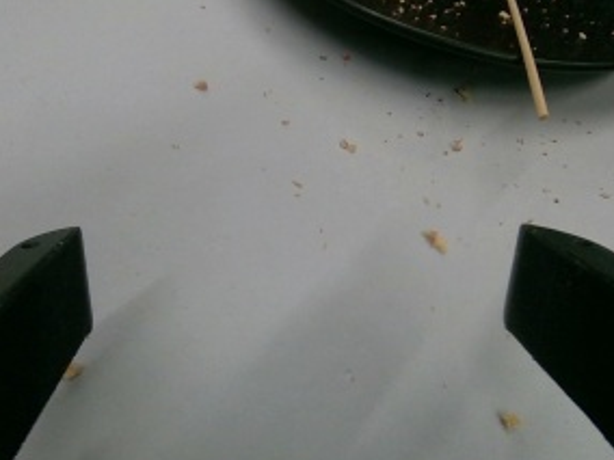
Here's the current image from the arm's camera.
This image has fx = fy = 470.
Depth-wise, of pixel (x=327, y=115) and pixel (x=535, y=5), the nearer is pixel (x=327, y=115).
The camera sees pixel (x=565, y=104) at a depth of 0.193 meters.
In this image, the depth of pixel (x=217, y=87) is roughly 0.162 meters.
